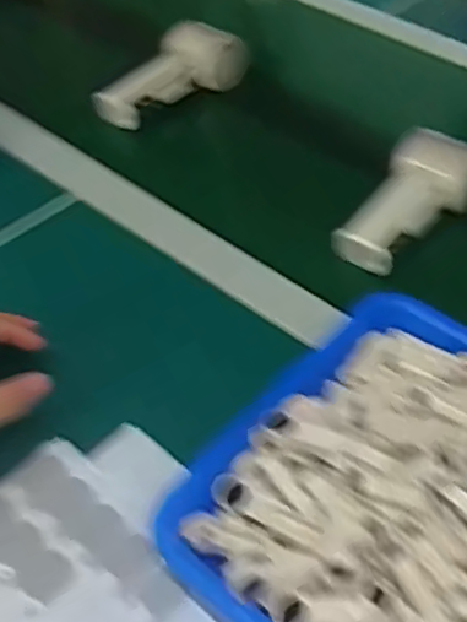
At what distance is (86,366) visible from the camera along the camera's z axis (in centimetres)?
57.8

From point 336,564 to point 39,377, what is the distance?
21.1cm

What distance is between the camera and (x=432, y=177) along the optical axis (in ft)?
2.001

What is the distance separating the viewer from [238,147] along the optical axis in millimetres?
745

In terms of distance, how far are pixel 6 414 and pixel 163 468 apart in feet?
0.328

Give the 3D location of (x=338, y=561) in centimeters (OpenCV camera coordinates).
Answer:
(5.5, 12.9, 40.0)

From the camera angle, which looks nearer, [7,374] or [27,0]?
[7,374]

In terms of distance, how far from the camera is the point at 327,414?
480mm

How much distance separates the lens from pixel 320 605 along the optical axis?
39.2 centimetres

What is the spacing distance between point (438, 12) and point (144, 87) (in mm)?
421

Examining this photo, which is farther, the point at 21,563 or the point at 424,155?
the point at 424,155

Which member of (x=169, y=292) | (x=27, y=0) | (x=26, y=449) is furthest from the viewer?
(x=27, y=0)

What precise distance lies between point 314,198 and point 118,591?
44.3 cm

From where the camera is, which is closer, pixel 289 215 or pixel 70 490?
pixel 70 490

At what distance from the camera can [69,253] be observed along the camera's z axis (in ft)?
2.005

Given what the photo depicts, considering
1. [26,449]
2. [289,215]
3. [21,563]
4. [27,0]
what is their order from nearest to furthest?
[21,563] < [26,449] < [289,215] < [27,0]

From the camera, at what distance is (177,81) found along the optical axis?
29.31 inches

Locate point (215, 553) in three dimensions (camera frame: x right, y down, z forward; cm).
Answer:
(-1.0, 13.4, 43.0)

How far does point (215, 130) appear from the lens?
0.738 m

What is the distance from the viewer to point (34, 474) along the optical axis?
479 mm

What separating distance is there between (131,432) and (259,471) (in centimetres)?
9.1

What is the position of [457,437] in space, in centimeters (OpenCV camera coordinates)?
(13.5, 7.5, 45.6)

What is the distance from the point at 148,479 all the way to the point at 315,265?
13.34 inches
